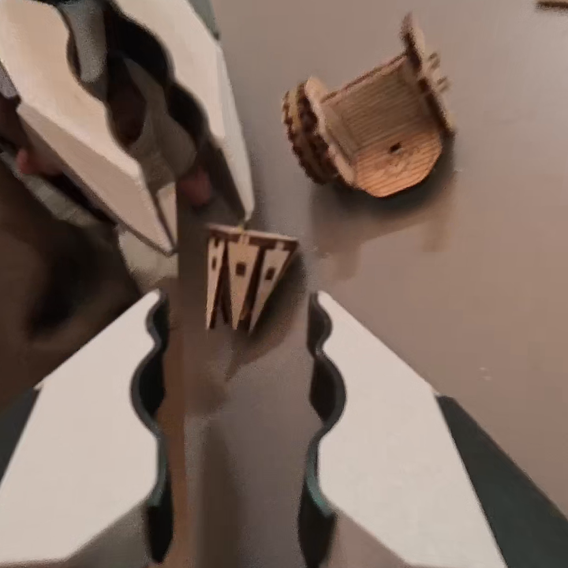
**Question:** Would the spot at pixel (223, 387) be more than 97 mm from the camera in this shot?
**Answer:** Yes.

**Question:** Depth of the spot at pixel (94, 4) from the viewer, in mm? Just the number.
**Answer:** 190

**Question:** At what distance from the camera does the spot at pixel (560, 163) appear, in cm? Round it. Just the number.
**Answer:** 14

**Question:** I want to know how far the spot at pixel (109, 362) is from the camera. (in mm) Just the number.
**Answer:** 95

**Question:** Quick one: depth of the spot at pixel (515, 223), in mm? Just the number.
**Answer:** 142

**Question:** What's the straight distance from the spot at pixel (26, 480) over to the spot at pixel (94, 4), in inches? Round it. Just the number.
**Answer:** 7

